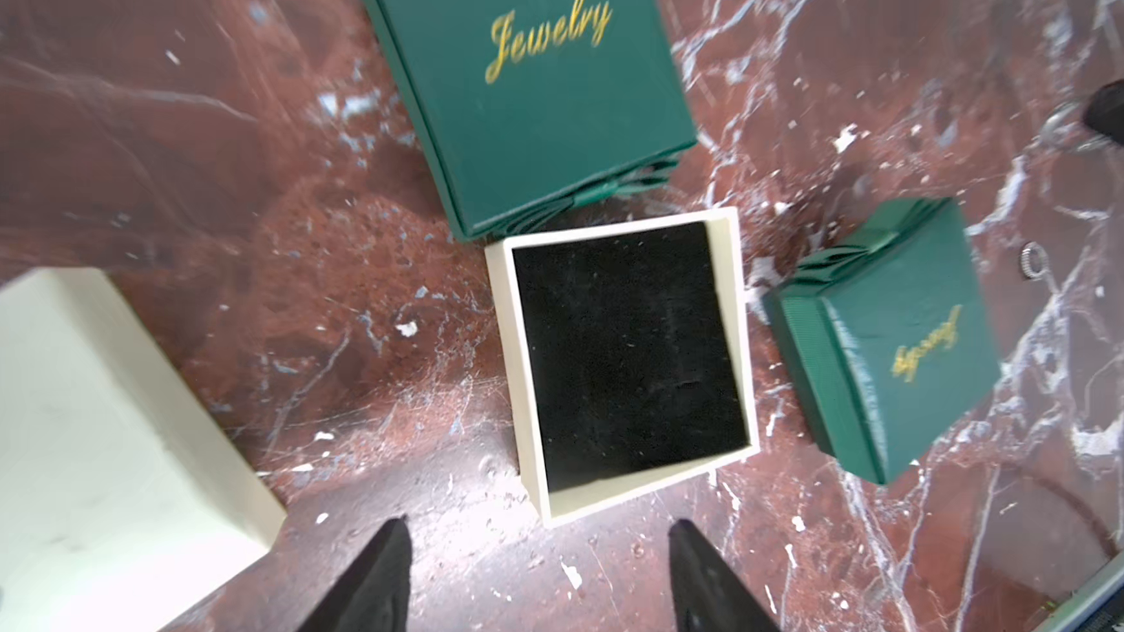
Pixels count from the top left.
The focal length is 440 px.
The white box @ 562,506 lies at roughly 14.1 centimeters from the camera.
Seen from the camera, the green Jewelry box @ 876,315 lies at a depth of 17.1 centimeters.
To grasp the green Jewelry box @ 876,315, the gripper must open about 8.7 centimeters.
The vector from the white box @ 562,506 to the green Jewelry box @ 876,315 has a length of 14.1 centimeters.
